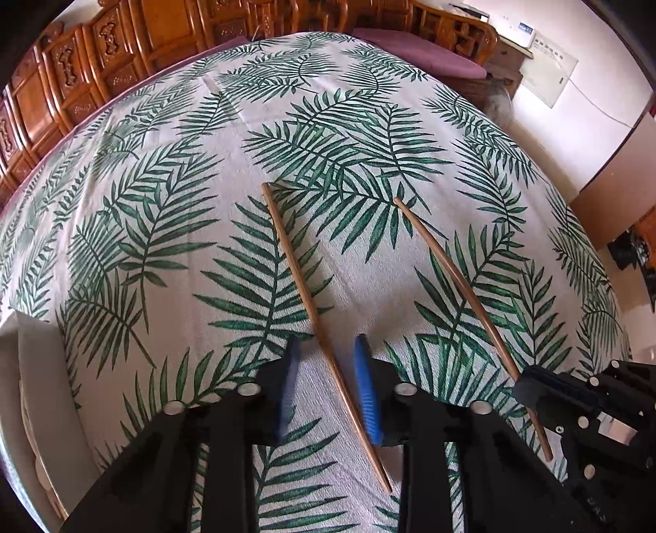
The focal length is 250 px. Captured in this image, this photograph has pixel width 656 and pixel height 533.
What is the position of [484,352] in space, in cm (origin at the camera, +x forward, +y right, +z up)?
(13.0, 9.7, -4.5)

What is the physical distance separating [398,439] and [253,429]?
0.144ft

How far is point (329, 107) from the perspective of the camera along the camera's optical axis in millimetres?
213

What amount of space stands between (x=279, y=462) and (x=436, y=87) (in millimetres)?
436

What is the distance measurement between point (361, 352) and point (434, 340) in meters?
0.054

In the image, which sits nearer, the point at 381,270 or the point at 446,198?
the point at 381,270

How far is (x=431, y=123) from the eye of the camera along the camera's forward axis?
0.697 ft

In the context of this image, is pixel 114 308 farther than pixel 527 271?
No

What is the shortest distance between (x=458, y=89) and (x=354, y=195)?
92.7cm

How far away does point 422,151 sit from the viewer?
192 mm

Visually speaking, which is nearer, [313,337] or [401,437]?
[401,437]

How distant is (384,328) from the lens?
13.5 centimetres

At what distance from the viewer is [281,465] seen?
10.5 centimetres

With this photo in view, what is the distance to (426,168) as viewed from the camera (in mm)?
183

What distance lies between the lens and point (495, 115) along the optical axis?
1006mm

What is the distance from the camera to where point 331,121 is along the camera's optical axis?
0.200 m

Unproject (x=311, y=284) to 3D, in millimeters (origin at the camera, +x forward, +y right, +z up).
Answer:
(143, -9, -3)
